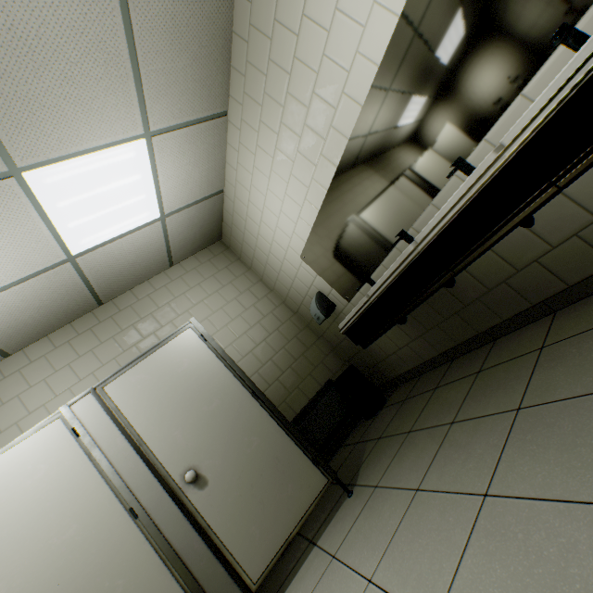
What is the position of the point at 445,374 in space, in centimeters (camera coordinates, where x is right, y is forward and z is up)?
(135, 268, -71)

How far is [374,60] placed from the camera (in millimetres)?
1906

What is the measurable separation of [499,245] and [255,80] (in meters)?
2.41

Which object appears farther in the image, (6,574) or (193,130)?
(193,130)

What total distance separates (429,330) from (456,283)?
622 millimetres

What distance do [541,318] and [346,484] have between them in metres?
2.00

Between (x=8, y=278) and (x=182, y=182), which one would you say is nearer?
(x=8, y=278)

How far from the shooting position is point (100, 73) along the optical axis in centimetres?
204

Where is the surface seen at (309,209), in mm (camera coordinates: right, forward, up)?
(137, 3033, 886)

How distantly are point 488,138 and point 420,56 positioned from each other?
63 cm

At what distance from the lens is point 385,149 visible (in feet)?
7.12

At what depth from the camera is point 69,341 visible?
346 centimetres

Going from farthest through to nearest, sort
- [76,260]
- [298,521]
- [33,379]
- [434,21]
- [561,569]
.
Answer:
[33,379], [76,260], [298,521], [434,21], [561,569]

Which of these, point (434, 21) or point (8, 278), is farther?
point (8, 278)

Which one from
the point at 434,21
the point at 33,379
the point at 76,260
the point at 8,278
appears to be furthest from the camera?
the point at 33,379

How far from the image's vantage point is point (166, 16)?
208 centimetres

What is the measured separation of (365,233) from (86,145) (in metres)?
2.37

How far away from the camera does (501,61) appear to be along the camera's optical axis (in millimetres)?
1521

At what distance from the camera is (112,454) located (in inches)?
81.7

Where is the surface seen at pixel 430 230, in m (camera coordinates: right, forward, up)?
(0.75, 1.66, 0.37)

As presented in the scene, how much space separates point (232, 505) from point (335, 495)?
37.4 inches

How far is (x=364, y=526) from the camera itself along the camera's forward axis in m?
1.82

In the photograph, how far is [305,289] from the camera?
389cm
